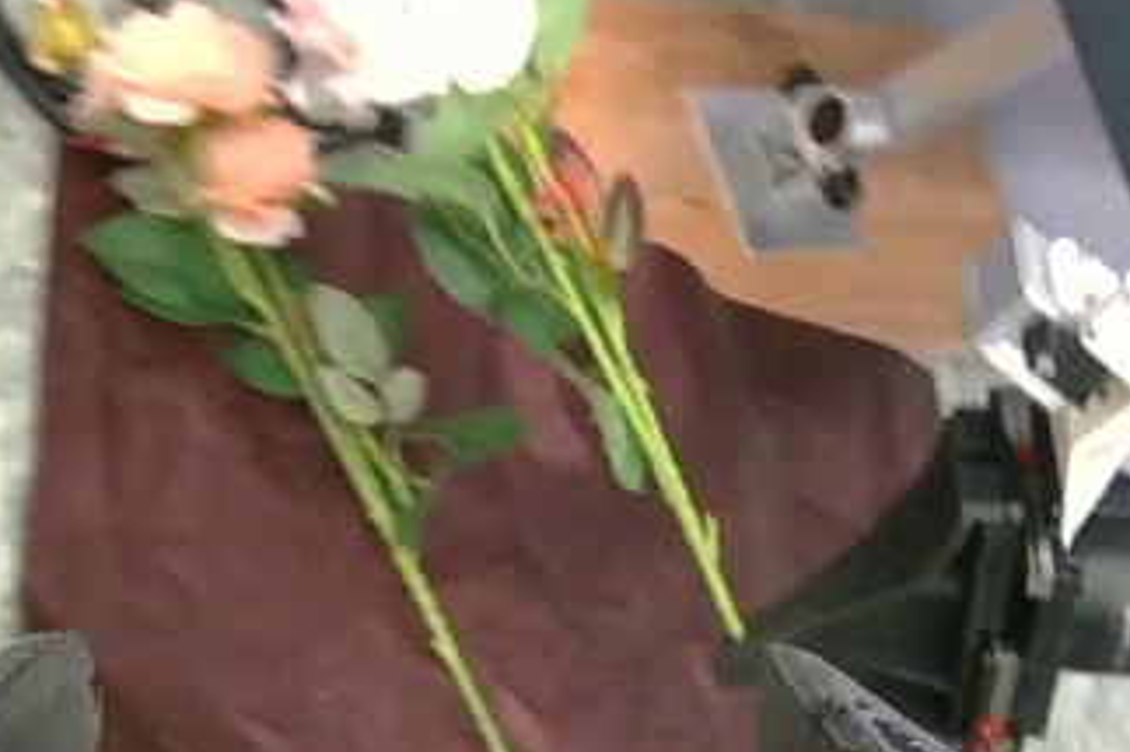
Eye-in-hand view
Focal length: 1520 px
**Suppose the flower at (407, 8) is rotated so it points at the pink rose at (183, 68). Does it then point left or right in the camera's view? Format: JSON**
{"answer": "left"}

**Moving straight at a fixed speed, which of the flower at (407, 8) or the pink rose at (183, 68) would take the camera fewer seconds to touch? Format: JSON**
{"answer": "the flower"}

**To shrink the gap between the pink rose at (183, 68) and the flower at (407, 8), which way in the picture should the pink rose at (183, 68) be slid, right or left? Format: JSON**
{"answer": "right"}

